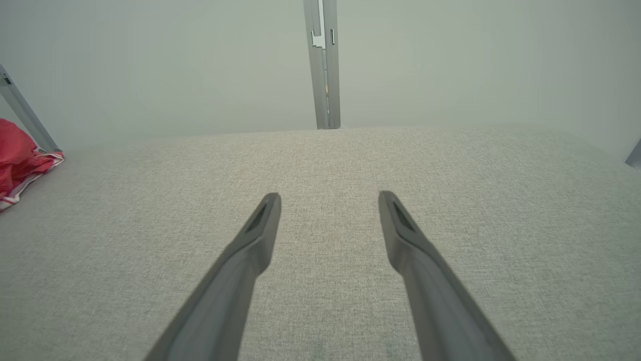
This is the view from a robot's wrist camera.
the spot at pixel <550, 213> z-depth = 0.240m
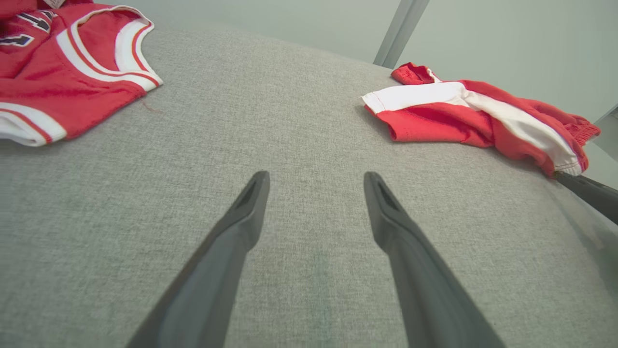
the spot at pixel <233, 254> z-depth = 0.069m
